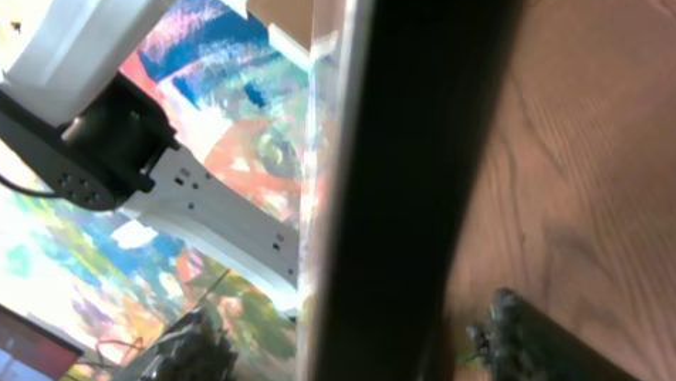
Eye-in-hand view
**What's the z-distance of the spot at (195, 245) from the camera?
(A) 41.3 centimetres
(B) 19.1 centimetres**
A

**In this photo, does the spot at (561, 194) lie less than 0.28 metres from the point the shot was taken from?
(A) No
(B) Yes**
A

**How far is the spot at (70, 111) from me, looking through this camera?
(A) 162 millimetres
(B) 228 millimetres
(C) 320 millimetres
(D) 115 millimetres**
C

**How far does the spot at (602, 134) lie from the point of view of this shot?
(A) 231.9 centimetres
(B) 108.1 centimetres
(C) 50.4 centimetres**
C

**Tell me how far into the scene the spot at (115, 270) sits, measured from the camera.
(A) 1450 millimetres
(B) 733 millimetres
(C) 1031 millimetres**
A

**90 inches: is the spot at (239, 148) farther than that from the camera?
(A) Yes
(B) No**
B

